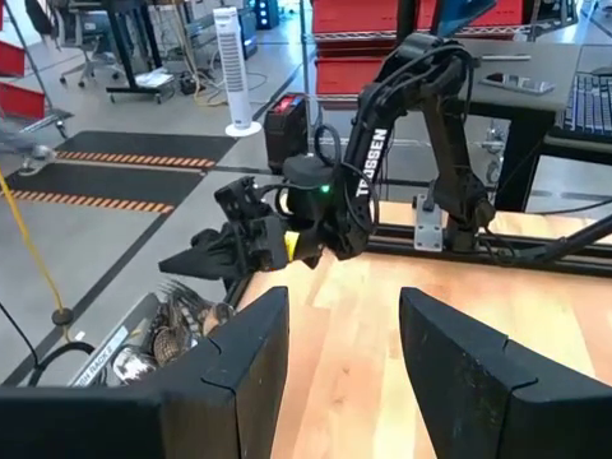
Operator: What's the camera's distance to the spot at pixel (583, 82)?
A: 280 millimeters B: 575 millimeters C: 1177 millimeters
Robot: C: 1177 millimeters
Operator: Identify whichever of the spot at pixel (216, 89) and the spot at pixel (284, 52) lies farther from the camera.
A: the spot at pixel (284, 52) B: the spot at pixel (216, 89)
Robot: A: the spot at pixel (284, 52)
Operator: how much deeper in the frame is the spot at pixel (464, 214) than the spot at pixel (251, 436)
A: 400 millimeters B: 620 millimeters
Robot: B: 620 millimeters
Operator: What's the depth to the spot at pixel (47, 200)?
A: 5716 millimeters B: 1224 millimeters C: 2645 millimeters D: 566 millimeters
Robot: C: 2645 millimeters
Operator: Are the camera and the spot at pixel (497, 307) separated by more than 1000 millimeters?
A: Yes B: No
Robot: B: No
